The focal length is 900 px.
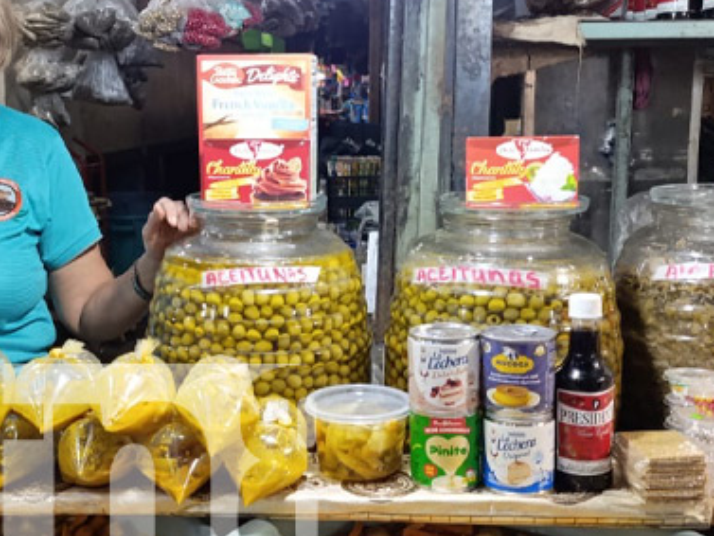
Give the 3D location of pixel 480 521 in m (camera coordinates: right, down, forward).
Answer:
(0.16, 0.33, 1.19)

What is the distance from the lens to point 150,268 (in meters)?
1.63

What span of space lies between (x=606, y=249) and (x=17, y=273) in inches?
54.5

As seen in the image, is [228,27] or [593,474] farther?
[228,27]

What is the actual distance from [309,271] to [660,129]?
1197 mm

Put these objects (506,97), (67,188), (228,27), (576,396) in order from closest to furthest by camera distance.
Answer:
(576,396) < (67,188) < (506,97) < (228,27)

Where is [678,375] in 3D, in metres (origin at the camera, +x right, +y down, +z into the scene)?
(0.46, 0.16, 1.34)

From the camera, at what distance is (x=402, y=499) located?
3.91 ft

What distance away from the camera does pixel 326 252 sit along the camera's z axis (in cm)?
142

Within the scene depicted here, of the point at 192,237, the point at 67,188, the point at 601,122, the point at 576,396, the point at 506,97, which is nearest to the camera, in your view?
the point at 576,396

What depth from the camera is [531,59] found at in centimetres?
195

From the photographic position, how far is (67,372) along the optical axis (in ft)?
3.93

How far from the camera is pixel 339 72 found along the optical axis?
8.08 meters

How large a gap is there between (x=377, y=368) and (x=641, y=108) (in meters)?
0.93

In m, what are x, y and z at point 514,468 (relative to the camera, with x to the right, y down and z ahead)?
(0.20, 0.26, 1.18)

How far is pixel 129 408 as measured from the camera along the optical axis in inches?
44.8

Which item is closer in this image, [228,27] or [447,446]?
[447,446]

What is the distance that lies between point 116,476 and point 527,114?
1.37m

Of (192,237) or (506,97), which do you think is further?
(506,97)

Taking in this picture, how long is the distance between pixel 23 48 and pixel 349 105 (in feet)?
14.9

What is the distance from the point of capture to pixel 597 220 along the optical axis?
7.41 ft

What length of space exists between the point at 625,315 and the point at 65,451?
0.91 metres

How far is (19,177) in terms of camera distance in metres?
1.72
